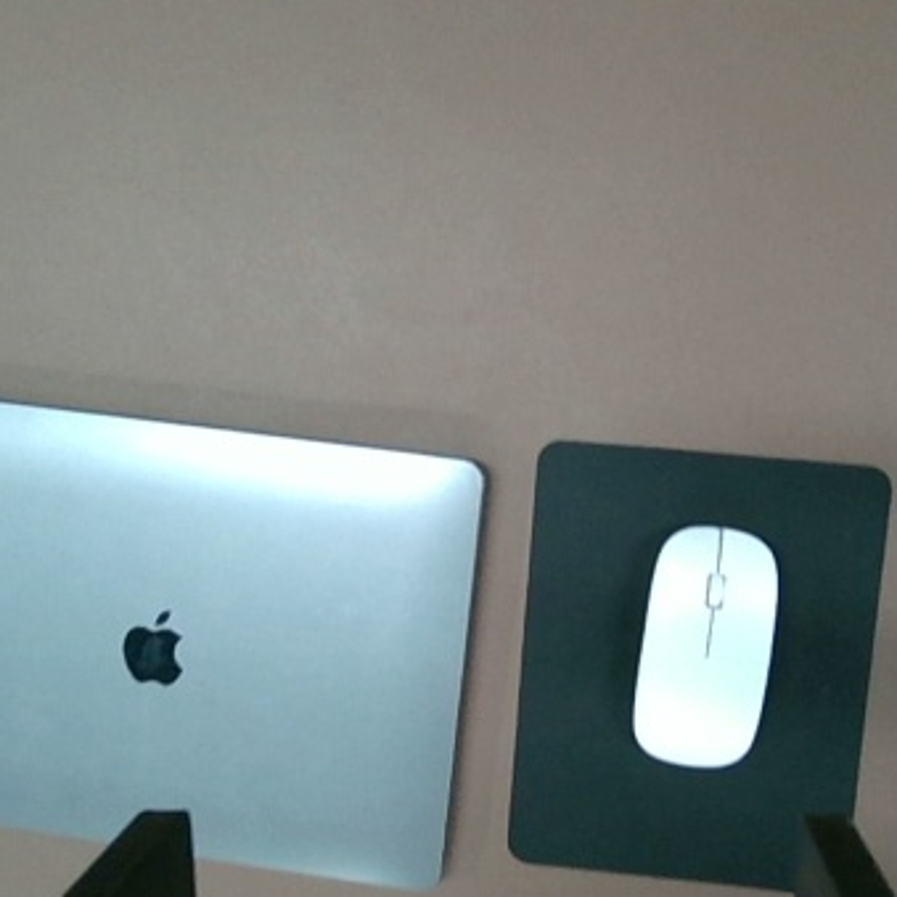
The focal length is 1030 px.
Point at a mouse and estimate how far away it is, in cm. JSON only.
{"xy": [705, 652], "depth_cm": 46.5}
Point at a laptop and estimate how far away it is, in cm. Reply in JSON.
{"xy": [123, 615], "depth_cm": 49.4}
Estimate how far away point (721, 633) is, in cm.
46.4
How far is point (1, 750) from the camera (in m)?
0.507
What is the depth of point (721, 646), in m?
0.464
